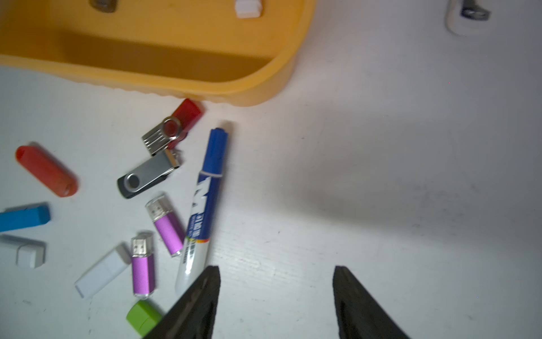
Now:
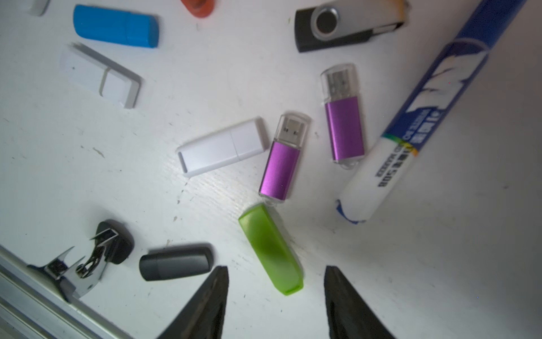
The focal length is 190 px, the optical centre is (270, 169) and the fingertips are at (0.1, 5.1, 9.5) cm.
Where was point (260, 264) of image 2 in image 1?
out of view
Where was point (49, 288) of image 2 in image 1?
out of view
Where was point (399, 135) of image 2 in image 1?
[187, 234]
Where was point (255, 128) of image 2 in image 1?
[116, 253]
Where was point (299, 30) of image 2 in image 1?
[120, 190]
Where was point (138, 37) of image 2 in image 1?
[33, 220]
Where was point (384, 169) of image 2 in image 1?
[186, 257]
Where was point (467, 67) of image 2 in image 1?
[205, 187]
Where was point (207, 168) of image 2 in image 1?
[97, 289]
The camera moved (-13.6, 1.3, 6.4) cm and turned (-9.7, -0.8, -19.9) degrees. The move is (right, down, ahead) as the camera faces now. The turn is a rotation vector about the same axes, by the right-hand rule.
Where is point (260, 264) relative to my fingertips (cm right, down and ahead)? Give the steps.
Same point in image 1: out of view, so can't triangulate
Depth by eye ≈ 13.4 cm
Right of the camera ≈ -0.7 cm
Down from the camera ≈ 6.3 cm
Offset = (right, down, depth) - fingertips = (-0.7, 6.3, 13.4) - (0.1, 5.1, 9.5) = (-0.8, 1.2, 3.9) cm
Would the fingertips close on that exact spot? no
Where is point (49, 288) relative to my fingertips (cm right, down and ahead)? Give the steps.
Same point in image 1: out of view, so can't triangulate
Depth by eye ≈ 11.7 cm
Right of the camera ≈ -13.6 cm
Down from the camera ≈ 6.9 cm
Offset = (right, down, depth) - fingertips = (-13.6, 6.9, 11.7) - (0.1, 5.1, 9.5) = (-13.7, 1.8, 2.2) cm
Would the fingertips close on that exact spot? no
